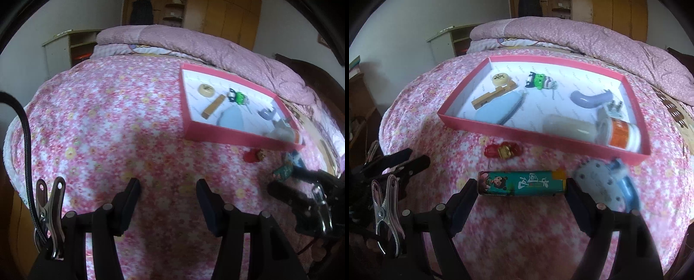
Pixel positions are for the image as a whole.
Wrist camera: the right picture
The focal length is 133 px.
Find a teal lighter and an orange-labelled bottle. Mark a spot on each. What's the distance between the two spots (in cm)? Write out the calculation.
Teal lighter: at (521, 183), depth ≈ 10.7 cm
Orange-labelled bottle: at (620, 134), depth ≈ 10.5 cm
Gap across the image ≈ 10.7 cm
Depth gap = 10.7 - 10.5 = 0.2 cm
Straight-line distance = √(gap across the image² + depth gap²) = √(10.7² + 0.2²) = 10.7 cm
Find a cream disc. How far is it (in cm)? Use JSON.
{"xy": [500, 78], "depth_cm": 20.6}
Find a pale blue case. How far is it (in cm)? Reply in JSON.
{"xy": [500, 108], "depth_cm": 16.9}
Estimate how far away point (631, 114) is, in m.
0.152
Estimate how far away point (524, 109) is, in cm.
18.0
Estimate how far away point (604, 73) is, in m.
0.187
